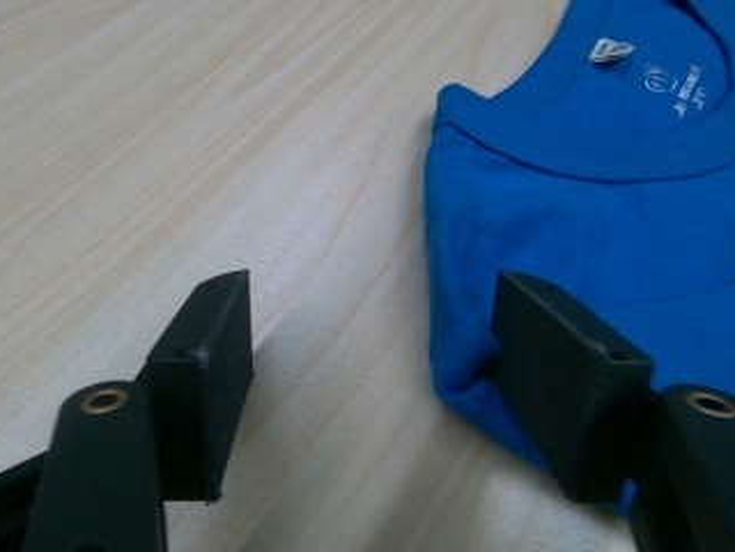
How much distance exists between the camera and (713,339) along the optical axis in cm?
11.9

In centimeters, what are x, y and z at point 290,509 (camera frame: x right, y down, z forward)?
(-1.5, 4.4, 9.4)

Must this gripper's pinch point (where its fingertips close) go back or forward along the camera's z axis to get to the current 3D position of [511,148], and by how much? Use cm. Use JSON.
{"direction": "forward", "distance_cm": 2.7}

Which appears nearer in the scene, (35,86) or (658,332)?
(658,332)

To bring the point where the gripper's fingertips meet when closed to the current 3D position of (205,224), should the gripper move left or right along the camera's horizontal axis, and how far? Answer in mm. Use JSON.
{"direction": "left", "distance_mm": 42}

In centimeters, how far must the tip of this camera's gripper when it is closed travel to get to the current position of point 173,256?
5.1

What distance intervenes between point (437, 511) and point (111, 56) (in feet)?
0.541

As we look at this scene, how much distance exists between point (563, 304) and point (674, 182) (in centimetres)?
8.9

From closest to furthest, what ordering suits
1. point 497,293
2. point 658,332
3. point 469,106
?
1. point 497,293
2. point 658,332
3. point 469,106

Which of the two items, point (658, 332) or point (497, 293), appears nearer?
point (497, 293)

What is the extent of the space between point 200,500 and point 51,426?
5.0cm

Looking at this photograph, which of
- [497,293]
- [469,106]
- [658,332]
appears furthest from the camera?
[469,106]

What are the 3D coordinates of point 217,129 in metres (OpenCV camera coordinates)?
(-0.045, -0.043, 0.144)

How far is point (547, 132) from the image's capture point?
148 mm

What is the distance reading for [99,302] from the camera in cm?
11.2

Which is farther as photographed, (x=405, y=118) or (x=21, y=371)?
(x=405, y=118)

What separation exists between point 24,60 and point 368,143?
0.117 m

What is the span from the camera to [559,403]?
75 millimetres

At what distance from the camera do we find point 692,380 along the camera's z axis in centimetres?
10.6

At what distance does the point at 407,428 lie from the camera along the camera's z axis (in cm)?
10.4

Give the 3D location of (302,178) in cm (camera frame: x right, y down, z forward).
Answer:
(-1.8, -2.7, 13.7)

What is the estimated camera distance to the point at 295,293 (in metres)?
0.118

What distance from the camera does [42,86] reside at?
14.8 centimetres

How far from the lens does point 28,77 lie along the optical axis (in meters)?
0.149

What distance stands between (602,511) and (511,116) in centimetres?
10.3

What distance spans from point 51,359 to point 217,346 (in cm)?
5.9

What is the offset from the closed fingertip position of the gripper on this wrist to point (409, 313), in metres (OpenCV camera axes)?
(0.009, 0.001, 0.004)
